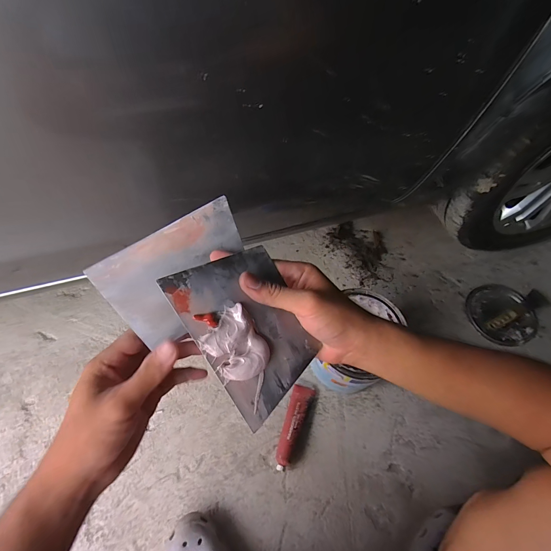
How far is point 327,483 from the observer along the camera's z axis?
60.5 centimetres

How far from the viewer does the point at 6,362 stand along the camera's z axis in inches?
29.83

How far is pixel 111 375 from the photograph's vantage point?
0.839ft

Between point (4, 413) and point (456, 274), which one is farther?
point (456, 274)

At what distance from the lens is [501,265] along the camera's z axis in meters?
0.813

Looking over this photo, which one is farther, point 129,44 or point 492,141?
point 129,44

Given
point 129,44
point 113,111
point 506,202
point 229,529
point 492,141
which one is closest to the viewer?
point 492,141

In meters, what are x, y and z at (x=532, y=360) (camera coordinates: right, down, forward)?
(0.248, 0.082, 0.291)

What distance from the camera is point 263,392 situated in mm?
256

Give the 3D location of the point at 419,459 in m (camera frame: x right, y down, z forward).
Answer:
(0.297, 0.379, 0.622)

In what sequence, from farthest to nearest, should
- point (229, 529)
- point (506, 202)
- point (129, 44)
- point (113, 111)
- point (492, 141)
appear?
point (113, 111) > point (129, 44) > point (506, 202) > point (229, 529) > point (492, 141)

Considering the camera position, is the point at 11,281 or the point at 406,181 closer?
the point at 406,181

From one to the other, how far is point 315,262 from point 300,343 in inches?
22.86

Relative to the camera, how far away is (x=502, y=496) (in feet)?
0.974

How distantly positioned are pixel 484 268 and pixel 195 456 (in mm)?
860

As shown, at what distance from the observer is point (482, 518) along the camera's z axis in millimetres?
294

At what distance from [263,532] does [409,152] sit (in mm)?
717

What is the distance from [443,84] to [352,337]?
12.14 inches

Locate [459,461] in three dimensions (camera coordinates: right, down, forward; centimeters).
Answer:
(37.5, 38.0, 61.5)

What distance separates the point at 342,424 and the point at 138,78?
3.290 ft

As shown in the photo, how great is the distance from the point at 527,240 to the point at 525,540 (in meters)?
0.791

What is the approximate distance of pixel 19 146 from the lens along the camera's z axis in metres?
0.874

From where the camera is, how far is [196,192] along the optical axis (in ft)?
3.127
